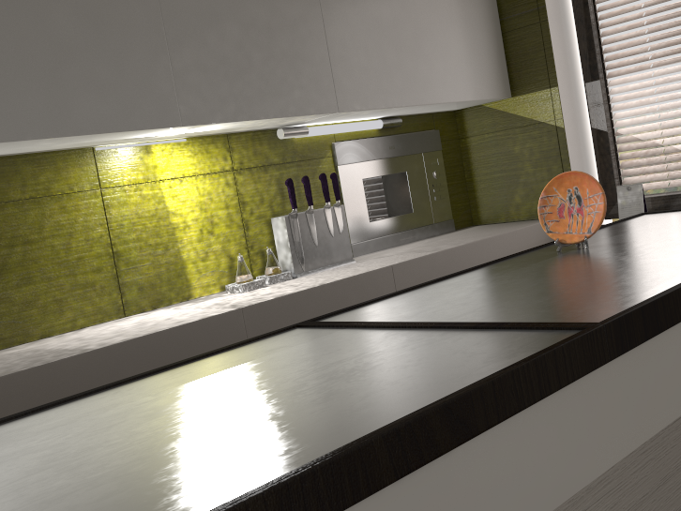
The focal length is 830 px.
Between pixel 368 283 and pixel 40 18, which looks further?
pixel 368 283

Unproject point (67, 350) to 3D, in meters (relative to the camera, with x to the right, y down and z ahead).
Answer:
(-0.70, 0.24, 2.16)

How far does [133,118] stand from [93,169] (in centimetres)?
35

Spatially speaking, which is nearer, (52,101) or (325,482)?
(325,482)

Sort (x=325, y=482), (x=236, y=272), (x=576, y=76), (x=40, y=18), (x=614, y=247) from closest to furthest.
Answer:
(x=325, y=482), (x=614, y=247), (x=40, y=18), (x=236, y=272), (x=576, y=76)

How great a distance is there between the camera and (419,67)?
319 cm

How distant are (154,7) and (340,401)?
1.74m

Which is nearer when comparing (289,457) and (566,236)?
(289,457)

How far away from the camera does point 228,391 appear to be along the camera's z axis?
1171mm

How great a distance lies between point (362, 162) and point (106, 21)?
1356mm

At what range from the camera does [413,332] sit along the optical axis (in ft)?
4.46

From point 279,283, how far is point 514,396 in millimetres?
1910

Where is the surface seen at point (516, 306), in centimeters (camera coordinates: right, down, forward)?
(30, 9, 143)

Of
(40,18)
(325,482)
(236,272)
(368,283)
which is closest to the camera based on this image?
(325,482)

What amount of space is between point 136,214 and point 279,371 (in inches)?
63.0

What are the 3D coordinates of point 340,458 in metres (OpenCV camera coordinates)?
(0.00, 0.19, 0.80)

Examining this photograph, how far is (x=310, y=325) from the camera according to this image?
5.20 ft

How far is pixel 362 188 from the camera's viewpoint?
11.1 feet

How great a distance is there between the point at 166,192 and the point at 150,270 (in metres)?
0.27

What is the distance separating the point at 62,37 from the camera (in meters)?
2.21

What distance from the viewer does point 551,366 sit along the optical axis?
1056 mm

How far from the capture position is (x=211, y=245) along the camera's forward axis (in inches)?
114

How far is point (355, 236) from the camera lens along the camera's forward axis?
335cm
